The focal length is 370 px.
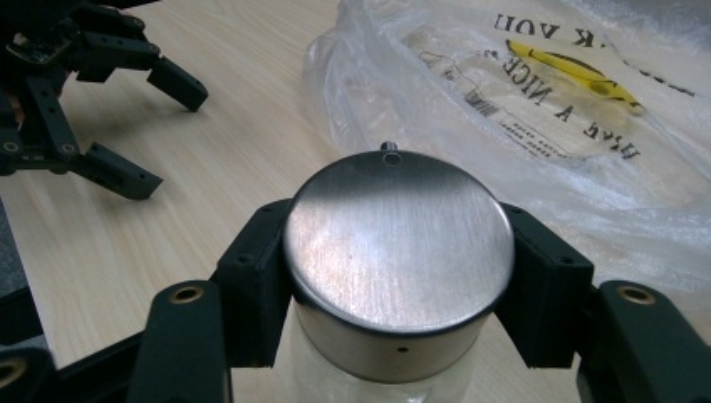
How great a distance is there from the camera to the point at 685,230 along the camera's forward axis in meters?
0.155

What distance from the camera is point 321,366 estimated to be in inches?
3.23

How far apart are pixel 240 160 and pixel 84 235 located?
0.338ft

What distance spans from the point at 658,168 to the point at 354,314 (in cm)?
28.6

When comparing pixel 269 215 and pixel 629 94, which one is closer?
pixel 269 215

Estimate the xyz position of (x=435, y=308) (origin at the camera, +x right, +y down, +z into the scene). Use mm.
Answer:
(14, 19, 64)

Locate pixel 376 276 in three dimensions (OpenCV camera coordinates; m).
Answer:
(0.004, 0.014, 0.068)

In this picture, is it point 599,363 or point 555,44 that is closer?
point 599,363

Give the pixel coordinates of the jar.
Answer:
(394, 334)

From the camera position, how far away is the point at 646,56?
0.262m

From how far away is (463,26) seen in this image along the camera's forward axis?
0.367m

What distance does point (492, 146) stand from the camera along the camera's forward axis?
174mm

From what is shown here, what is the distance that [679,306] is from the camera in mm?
172

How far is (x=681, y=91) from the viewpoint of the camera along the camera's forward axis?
10.12 inches

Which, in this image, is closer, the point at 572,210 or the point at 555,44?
the point at 572,210

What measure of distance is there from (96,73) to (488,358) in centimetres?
30.6

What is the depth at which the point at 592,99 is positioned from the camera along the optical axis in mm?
299

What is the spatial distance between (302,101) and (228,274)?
10.25 inches
